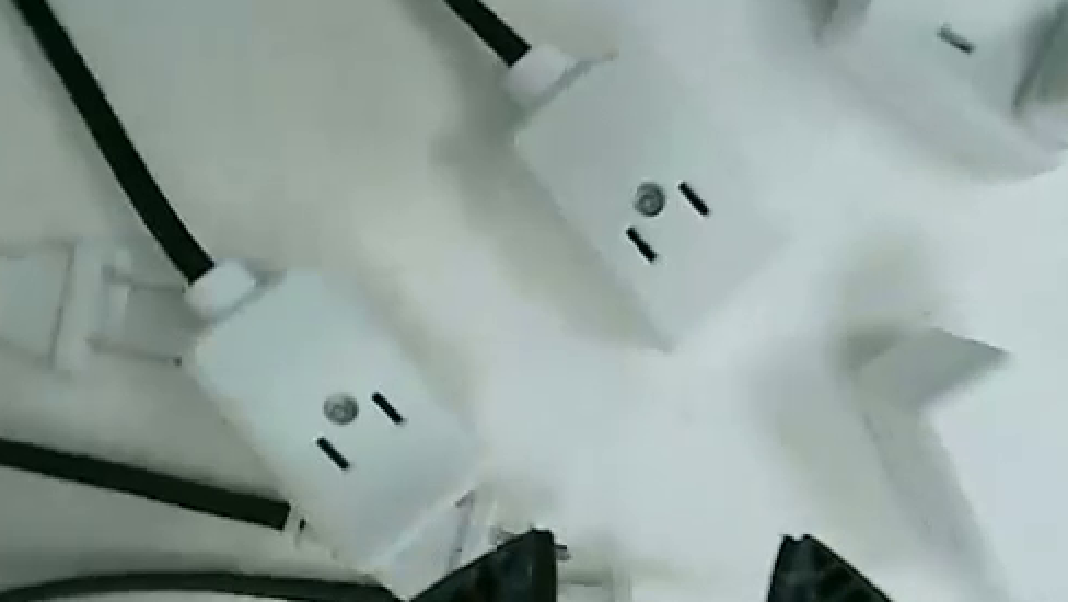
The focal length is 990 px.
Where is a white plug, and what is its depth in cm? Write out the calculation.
Position in the image: (60, 303)
Endpoints: (45, 246), (52, 366)
Size in pixels = √((52 - 45)² + (366 - 246)²) = 120 px
Real size ≈ 2.1 cm
Depth = focal length × real size / size in pixels = 990 × 2.1 / 120 = 17.3 cm
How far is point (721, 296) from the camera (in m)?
0.178
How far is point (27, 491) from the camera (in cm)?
18.4
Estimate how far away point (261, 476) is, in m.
0.188
